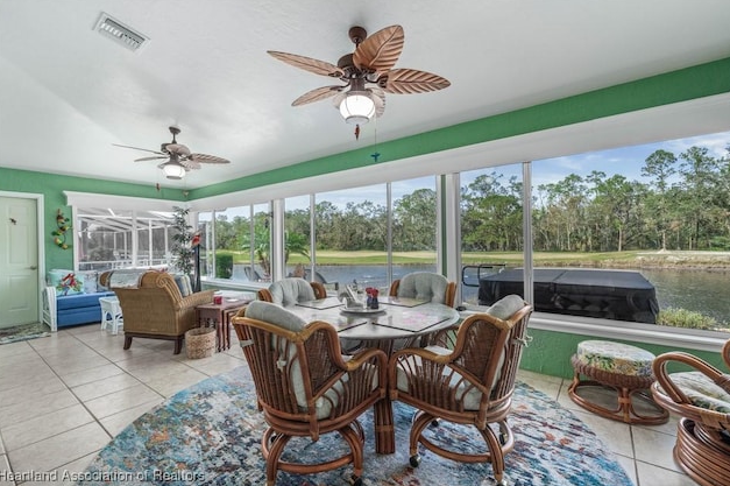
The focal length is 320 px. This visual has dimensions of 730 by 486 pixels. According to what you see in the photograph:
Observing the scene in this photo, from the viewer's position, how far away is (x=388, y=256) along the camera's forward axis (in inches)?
175

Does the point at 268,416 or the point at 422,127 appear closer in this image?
the point at 268,416

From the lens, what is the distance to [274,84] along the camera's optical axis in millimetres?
3318

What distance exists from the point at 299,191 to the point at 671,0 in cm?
444

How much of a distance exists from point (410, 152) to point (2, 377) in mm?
5067

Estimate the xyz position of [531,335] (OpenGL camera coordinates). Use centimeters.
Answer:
(169, -93, -325)

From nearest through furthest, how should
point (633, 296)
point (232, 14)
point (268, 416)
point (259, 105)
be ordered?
point (268, 416), point (232, 14), point (633, 296), point (259, 105)

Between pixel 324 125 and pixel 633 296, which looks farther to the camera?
pixel 324 125

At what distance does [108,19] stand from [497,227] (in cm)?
411

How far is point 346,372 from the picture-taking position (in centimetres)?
173

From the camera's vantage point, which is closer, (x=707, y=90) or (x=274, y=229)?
(x=707, y=90)

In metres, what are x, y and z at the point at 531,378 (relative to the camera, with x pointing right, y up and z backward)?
(1.64, -1.33, -3.15)

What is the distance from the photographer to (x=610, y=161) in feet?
9.94

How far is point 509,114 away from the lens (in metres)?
3.35

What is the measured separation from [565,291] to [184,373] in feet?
13.3

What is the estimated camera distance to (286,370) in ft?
5.18

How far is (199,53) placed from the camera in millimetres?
2936

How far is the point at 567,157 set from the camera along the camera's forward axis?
323 cm

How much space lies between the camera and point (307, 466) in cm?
175

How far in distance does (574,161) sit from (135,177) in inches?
295

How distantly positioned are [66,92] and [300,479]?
499 centimetres

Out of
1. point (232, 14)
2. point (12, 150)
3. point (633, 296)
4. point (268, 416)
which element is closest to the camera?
point (268, 416)

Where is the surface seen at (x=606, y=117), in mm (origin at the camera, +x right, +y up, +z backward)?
(2127, 1111, -2814)
